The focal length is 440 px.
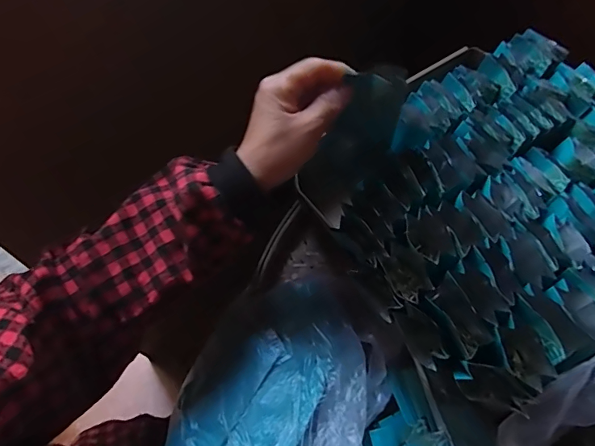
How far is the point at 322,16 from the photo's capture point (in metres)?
0.648

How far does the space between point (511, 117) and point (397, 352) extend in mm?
258

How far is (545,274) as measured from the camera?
1.138 feet

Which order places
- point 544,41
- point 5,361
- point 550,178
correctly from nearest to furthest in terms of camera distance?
1. point 5,361
2. point 550,178
3. point 544,41

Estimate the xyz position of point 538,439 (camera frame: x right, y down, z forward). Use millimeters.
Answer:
(184, 165, 336)

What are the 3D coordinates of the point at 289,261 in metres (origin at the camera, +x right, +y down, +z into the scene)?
(-0.009, 0.046, 0.524)

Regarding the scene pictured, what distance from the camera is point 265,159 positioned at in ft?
1.142

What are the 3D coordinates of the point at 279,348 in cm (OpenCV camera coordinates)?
(-1.7, 11.9, 41.2)

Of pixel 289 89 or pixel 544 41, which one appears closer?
pixel 289 89

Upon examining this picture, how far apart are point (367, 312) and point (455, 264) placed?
5.47 inches

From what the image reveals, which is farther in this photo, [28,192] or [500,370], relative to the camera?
[28,192]

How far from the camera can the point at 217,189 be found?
1.147ft

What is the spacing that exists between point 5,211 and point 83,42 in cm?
26.4

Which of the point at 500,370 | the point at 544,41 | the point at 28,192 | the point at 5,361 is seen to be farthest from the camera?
the point at 28,192

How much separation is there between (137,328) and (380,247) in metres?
0.214

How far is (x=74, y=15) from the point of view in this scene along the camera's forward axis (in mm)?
445

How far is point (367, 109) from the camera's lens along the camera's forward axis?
0.388 meters

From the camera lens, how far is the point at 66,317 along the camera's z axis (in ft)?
1.096

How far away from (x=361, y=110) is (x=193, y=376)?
0.992ft

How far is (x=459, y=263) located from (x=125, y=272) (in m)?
0.265

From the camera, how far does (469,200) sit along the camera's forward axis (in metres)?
0.383

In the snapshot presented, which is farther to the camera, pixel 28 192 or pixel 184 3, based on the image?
pixel 28 192

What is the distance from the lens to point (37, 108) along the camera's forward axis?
516mm
